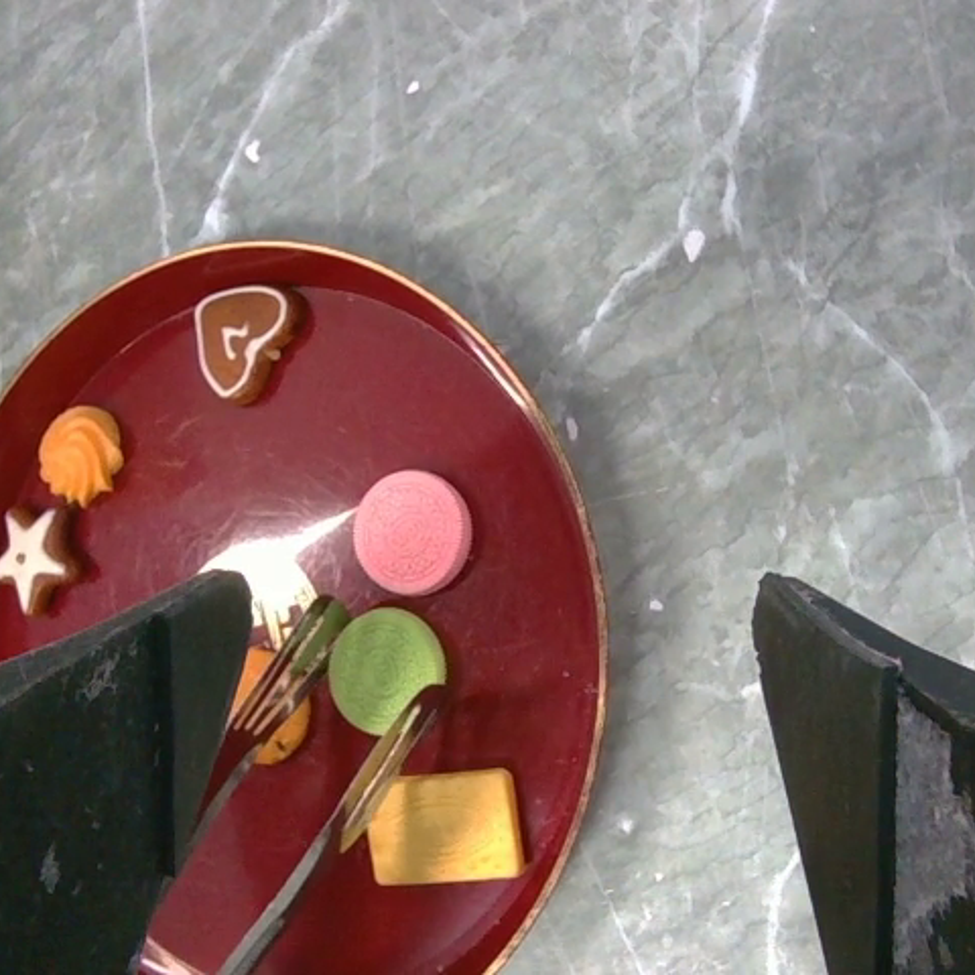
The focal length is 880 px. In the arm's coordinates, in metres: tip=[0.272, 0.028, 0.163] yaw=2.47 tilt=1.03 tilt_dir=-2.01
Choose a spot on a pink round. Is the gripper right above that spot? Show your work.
Pink round: pixel (413, 512)
Where the gripper would land: (688, 591)
Error right in the image ≈ -0.096 m
Error up in the image ≈ 0.028 m
Image right, in the arm's axes = (cos(yaw), sin(yaw)) = (cos(2.47), sin(2.47)) = (-0.783, 0.622)
Image up, in the arm's axes = (-sin(yaw), cos(yaw)) = (-0.622, -0.783)
Move = error right × image right + error up × image up = -0.096 × (-0.783, 0.622) + 0.028 × (-0.622, -0.783) = (0.058, -0.082) m
Target = tip + move = (0.272, 0.028) + (0.058, -0.082) = (0.330, -0.054) m
Distance to move = √(0.058² + (-0.082)²) = 0.100 m
Lined up (within 0.02 m)? 0.100 ≥ 0.02, so no
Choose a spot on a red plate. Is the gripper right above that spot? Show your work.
Red plate: pixel (395, 391)
Where the gripper would land: (688, 591)
Error right in the image ≈ -0.108 m
Error up in the image ≈ 0.074 m
Image right, in the arm's axes = (cos(yaw), sin(yaw)) = (cos(2.47), sin(2.47)) = (-0.783, 0.622)
Image up, in the arm's axes = (-sin(yaw), cos(yaw)) = (-0.622, -0.783)
Move = error right × image right + error up × image up = -0.108 × (-0.783, 0.622) + 0.074 × (-0.622, -0.783) = (0.039, -0.125) m
Target = tip + move = (0.272, 0.028) + (0.039, -0.125) = (0.311, -0.097) m
Distance to move = √(0.039² + (-0.125)²) = 0.131 m
Lined up (within 0.02 m)? 0.131 ≥ 0.02, so no
